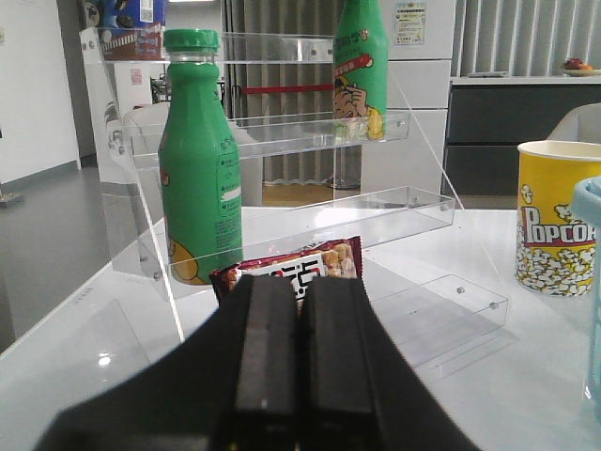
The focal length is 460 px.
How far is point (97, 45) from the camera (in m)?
0.44
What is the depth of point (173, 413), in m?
0.06
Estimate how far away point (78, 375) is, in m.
0.44
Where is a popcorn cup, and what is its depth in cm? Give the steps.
Position in the image: (556, 241)
Edges: (557, 295), (559, 141)
Apparent span = √((559 − 557)² + (295 − 141)²) = 154 px
Physical span ≈ 19.9 cm
Depth = focal length × physical span ÷ apparent span = 460 × 19.9 ÷ 154 = 59.4 cm
